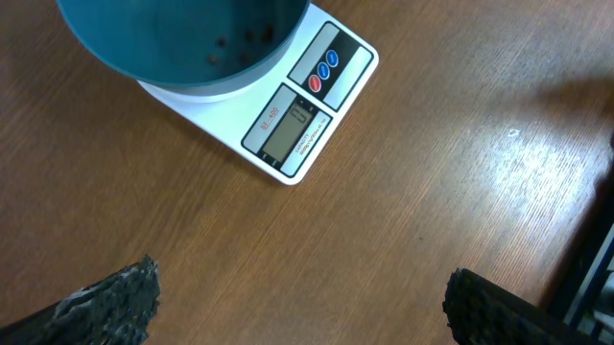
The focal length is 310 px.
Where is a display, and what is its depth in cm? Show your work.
Location: (297, 119)
Opposite edges: (271, 156), (303, 109)
Size in pixels = √((303 − 271)² + (156 − 109)²) = 57 px
True size ≈ 5.1 cm
Distance = focal length × true size ÷ size in pixels = 310 × 5.1 ÷ 57 = 27.7 cm
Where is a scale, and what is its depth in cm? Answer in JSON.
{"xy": [278, 119], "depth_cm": 27.7}
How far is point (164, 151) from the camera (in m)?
0.290
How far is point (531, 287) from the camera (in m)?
0.293
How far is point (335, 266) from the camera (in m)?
0.285
